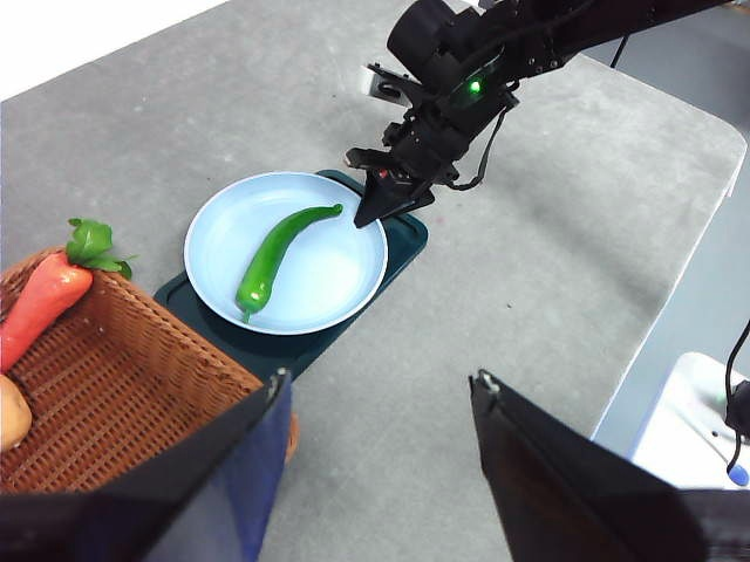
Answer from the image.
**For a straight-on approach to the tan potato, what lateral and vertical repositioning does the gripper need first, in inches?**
10.7 left, 6.1 down

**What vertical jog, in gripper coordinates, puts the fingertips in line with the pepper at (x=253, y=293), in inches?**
4.4 down

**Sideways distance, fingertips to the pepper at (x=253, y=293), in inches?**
4.8 left

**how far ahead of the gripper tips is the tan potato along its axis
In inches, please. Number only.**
8.7

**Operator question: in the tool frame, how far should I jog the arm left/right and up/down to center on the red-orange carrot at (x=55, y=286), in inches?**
10.4 left, 3.3 down

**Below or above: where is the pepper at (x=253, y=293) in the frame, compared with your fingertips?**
above

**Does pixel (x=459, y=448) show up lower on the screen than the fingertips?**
yes

